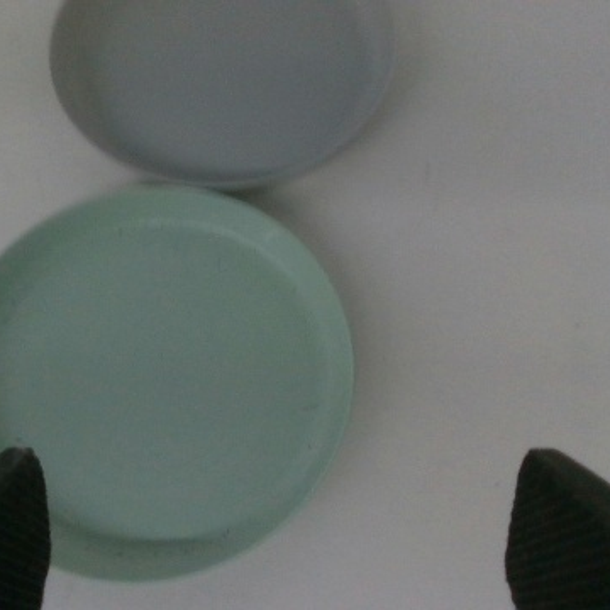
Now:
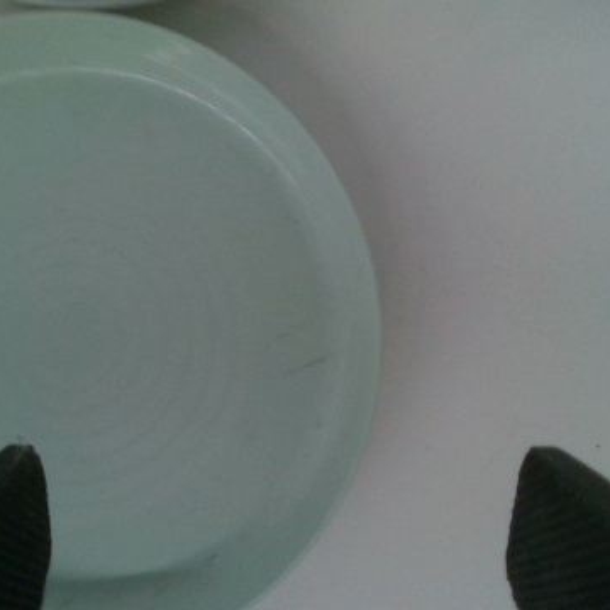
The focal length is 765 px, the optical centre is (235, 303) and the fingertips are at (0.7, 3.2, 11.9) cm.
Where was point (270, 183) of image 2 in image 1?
[292, 298]
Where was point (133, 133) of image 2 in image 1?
[209, 260]
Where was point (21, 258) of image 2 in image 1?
[126, 329]
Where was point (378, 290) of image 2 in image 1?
[354, 366]
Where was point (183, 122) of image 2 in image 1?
[242, 257]
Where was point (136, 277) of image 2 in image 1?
[198, 346]
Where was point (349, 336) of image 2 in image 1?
[333, 393]
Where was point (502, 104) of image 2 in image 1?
[438, 268]
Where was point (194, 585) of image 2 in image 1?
[211, 548]
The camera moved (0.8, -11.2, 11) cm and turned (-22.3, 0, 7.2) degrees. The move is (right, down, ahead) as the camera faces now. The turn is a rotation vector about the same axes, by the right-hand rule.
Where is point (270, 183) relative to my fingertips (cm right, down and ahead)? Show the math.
Match in image 1: (292, 298)
Lens distortion: small
Corrected for the turn = (292, 298) rotated by (22.3, 0, -7.2) degrees = (276, -24)
Disparity in y = -24 - 183 = -207 px
Pixels from centre = -24 - 303 = -327 px
Depth = (focal length * move down - pixels from centre * move ahead) / disparity = (765 * (-11.2) - (-327) * 11) / (-207) = (-8568 - (-3597)) / (-207) = -4971 / (-207) = 24.0 cm
Right of the camera = (x - centre x) * depth / focal length = (270 - 235) * 24.0 / 765 = 1.1 cm
Down from the camera = (y - centre y) * depth / focal length = (183 - 303) * 24.0 / 765 = -3.8 cm
Offset = (right, down, depth) - fingertips = (1.1, -3.8, 24.0) - (0.7, 3.2, 11.9) = (0.4, -7.0, 12.1) cm
If I closed now, would that point be between the fingertips? no
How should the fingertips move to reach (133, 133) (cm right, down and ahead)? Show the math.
Match in image 1: (209, 260)
Lens distortion: small
Corrected for the turn = (209, 260) rotated by (22.3, 0, -7.2) degrees = (180, -57)
Disparity in y = -57 - 133 = -190 px
Pixels from centre = -57 - 303 = -360 px
Depth = (focal length * move down - pixels from centre * move ahead) / disparity = (765 * (-11.2) - (-360) * 11) / (-190) = (-8568 - (-3960)) / (-190) = -4608 / (-190) = 24.3 cm
Right of the camera = (x - centre x) * depth / focal length = (133 - 235) * 24.3 / 765 = -3.2 cm
Down from the camera = (y - centre y) * depth / focal length = (133 - 303) * 24.3 / 765 = -5.4 cm
Offset = (right, down, depth) - fingertips = (-3.2, -5.4, 24.3) - (0.7, 3.2, 11.9) = (-3.9, -8.6, 12.4) cm
If I closed now, would that point be between the fingertips? no
